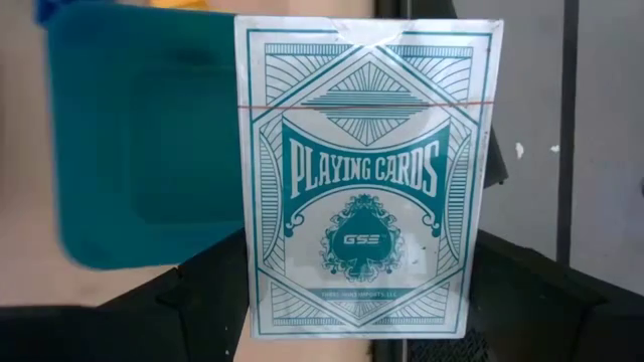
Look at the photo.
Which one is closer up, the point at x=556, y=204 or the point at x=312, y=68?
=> It's the point at x=312, y=68.
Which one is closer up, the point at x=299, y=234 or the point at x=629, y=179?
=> It's the point at x=299, y=234.
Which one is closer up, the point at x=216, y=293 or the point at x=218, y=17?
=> It's the point at x=216, y=293.
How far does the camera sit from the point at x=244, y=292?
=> The depth is 8.9 centimeters.
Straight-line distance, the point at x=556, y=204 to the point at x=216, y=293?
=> 155.3 centimeters or so.
